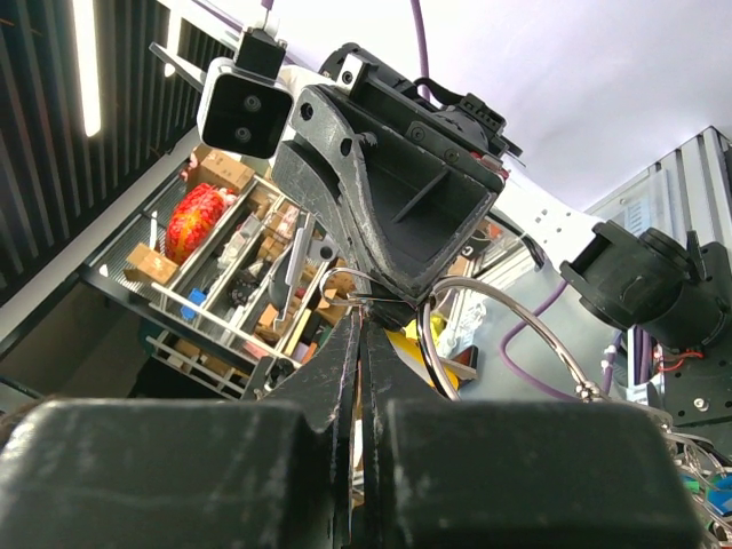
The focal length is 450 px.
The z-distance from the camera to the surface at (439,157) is 7.7 in.
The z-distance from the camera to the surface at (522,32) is 22.7 in.
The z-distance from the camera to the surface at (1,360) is 127.8 in.
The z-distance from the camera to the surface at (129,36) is 111.9 in.
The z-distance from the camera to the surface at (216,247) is 143.0 in.
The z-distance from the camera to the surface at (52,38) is 92.8 in.
